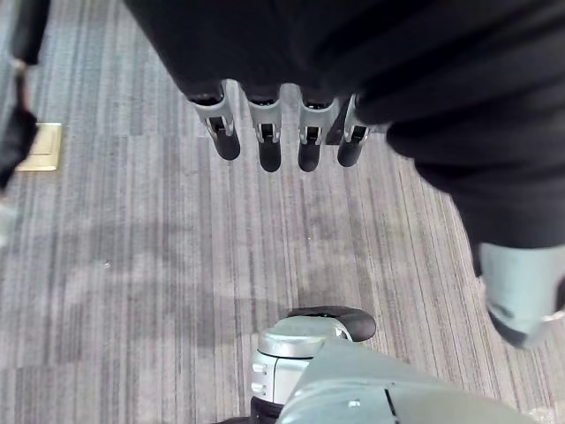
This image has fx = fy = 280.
Between the surface at (x=463, y=343) and the surface at (x=177, y=386), the object deeper in the scene is the surface at (x=463, y=343).
The surface at (x=151, y=194) has a depth from the camera of sixty centimetres.
The surface at (x=291, y=272) lies at roughly sixty centimetres from the camera.
The distance from the camera to the surface at (x=145, y=49) is sixty-six centimetres.
Along the camera's viewing axis, the surface at (x=412, y=334) is sixty centimetres out.
